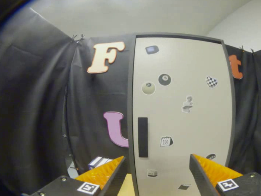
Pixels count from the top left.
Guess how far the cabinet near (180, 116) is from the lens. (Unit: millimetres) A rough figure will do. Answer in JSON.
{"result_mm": 343}
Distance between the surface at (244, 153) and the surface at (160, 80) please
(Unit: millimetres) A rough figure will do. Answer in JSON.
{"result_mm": 1177}
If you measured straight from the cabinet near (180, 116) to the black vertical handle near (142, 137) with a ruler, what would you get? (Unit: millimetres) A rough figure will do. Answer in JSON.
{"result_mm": 138}
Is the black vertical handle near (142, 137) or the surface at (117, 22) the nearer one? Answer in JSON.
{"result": "black vertical handle near (142, 137)"}
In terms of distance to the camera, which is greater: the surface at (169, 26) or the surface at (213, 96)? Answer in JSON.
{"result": "surface at (169, 26)"}
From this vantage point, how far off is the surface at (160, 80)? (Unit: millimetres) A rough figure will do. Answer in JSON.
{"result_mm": 369}
